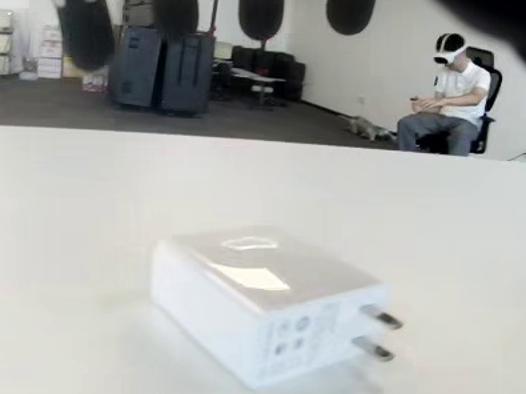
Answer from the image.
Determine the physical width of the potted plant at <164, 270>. I can't spot any potted plant.
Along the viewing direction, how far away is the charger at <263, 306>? Around 16 centimetres.
